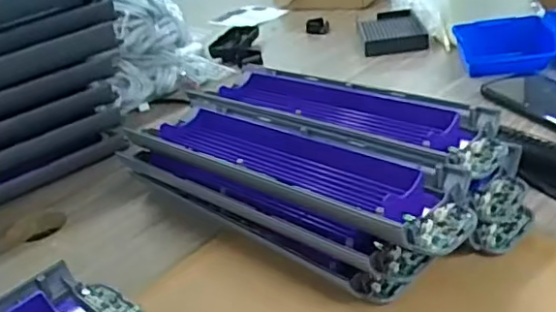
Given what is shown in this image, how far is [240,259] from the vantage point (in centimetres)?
43.9

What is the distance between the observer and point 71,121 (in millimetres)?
716

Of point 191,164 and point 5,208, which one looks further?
point 5,208

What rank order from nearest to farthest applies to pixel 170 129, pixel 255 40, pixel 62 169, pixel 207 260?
1. pixel 207 260
2. pixel 170 129
3. pixel 62 169
4. pixel 255 40

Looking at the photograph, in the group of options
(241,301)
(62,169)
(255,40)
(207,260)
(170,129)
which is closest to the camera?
(241,301)

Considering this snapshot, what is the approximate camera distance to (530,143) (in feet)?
1.571

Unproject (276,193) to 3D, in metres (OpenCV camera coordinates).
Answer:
(-0.001, 0.025, 0.394)

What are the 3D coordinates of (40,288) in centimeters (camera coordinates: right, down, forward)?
(-15.0, 8.3, 36.9)

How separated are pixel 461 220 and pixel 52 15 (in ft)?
1.460

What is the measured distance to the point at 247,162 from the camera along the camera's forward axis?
421 millimetres

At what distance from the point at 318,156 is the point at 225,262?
4.13 inches

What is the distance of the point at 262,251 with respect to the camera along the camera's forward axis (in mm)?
444

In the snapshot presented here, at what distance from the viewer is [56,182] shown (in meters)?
0.606

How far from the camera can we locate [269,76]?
1.917 ft

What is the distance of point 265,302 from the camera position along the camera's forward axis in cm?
39.0

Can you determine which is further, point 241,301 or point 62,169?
point 62,169

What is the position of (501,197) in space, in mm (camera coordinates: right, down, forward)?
(160, 29, 420)

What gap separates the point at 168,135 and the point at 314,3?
0.686 m

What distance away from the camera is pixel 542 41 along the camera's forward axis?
2.328ft

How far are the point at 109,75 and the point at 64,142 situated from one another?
0.343 feet

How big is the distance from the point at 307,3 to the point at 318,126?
0.683 meters

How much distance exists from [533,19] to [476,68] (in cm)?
10.1

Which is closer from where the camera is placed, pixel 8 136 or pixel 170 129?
pixel 170 129
